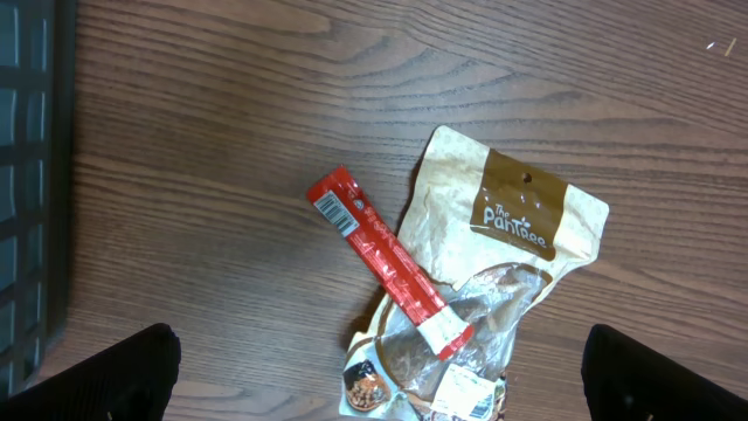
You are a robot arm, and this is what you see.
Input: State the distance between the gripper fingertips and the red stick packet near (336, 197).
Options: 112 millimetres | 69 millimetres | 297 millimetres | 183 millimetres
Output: 183 millimetres
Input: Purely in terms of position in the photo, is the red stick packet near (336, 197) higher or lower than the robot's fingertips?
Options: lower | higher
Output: higher
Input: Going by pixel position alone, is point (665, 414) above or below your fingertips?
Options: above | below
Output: below
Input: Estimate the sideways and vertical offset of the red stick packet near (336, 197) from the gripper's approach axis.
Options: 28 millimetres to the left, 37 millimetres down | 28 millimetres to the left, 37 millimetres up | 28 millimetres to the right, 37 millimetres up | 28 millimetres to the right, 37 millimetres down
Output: 28 millimetres to the left, 37 millimetres down
